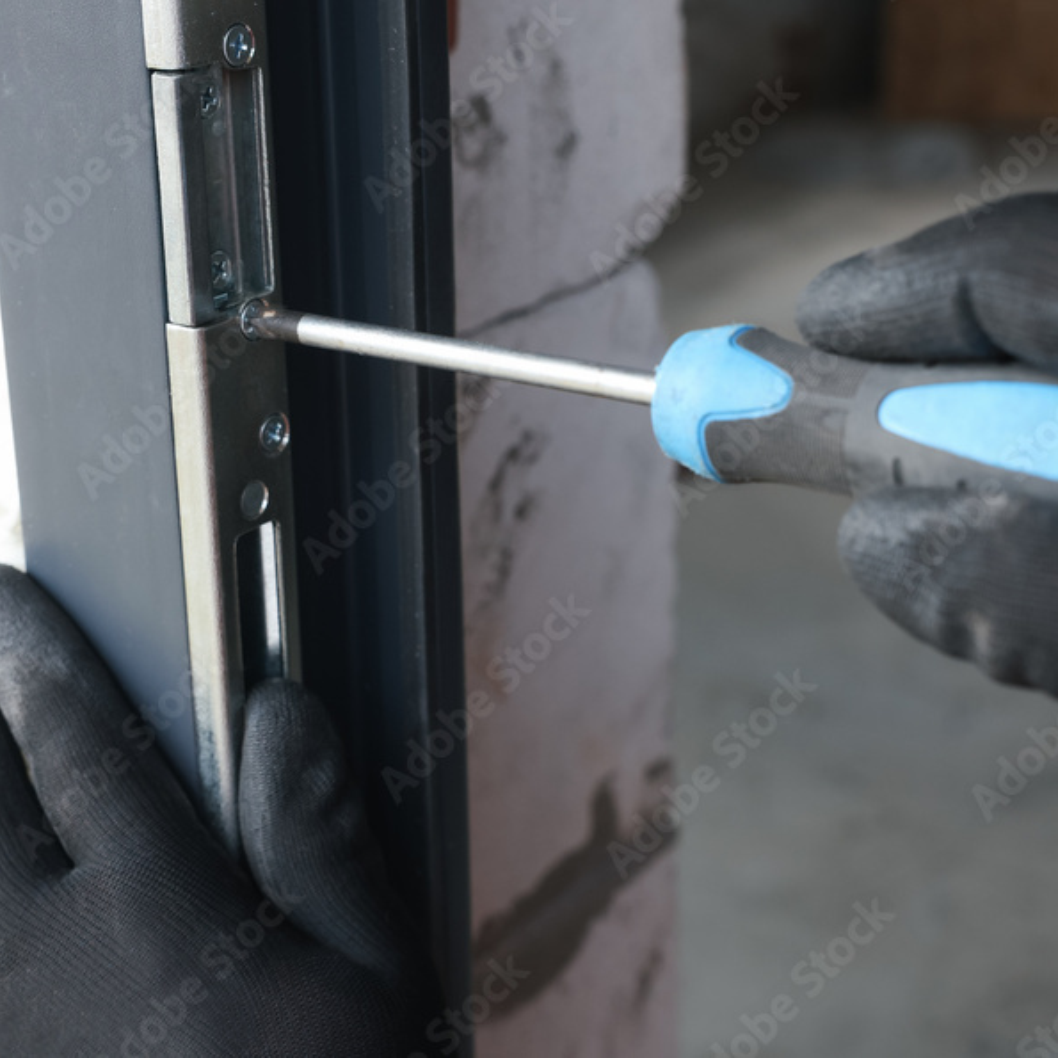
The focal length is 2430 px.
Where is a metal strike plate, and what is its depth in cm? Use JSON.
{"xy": [232, 539], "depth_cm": 58.1}
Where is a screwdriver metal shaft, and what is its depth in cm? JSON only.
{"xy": [448, 354], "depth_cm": 54.0}
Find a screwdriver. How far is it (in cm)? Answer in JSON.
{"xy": [817, 415], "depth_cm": 50.6}
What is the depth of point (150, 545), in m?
0.587
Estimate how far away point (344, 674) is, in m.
0.635
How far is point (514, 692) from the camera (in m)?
0.776
